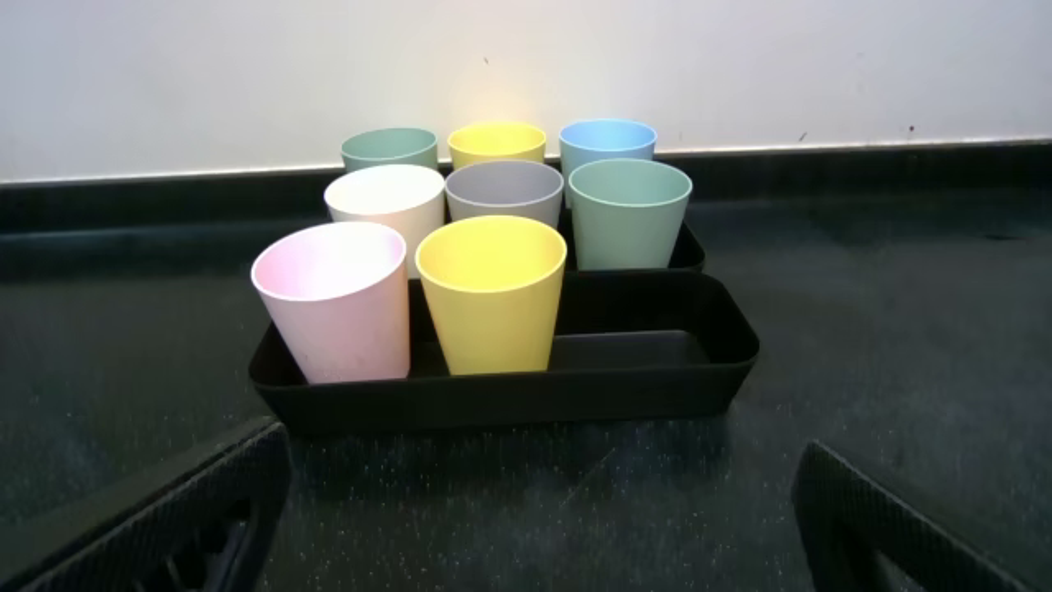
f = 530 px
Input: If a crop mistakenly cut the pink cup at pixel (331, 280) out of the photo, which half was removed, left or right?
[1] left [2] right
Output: 1
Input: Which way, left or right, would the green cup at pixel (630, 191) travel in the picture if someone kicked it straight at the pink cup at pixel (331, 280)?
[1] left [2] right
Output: 1
